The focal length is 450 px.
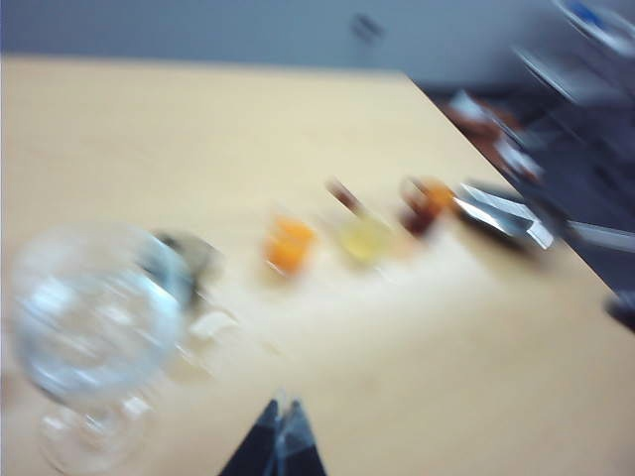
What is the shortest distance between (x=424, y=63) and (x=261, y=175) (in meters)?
2.379

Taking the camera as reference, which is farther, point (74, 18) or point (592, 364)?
point (74, 18)

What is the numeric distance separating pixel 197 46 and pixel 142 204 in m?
1.690

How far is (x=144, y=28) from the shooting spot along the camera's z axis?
1.788 m

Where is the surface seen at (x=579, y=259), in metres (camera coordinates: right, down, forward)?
(0.406, 0.032, 0.724)

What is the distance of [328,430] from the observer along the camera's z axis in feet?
1.315

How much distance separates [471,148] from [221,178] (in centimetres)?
50.9

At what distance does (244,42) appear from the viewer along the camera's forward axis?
2.034 metres

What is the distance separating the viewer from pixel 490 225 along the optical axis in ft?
2.189

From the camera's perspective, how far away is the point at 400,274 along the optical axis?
564 millimetres

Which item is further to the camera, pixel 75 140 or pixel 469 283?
pixel 469 283

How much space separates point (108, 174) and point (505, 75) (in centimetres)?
312.8

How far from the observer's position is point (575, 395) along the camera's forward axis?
0.528 metres

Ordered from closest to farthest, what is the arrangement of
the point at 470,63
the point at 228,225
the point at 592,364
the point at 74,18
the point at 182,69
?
1. the point at 228,225
2. the point at 592,364
3. the point at 182,69
4. the point at 74,18
5. the point at 470,63

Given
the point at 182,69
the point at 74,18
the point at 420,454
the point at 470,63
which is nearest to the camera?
the point at 420,454

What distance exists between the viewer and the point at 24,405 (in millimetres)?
335

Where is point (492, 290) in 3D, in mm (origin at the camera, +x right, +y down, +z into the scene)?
(223, 68, 604)

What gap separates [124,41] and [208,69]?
1322 millimetres

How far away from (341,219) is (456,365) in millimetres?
228

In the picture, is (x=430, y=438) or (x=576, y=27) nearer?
(x=430, y=438)

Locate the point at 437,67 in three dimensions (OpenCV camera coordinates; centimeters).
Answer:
(67.6, -104.3, 275.1)

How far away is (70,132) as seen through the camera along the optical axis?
0.540 meters

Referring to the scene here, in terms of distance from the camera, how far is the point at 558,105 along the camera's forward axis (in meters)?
3.076
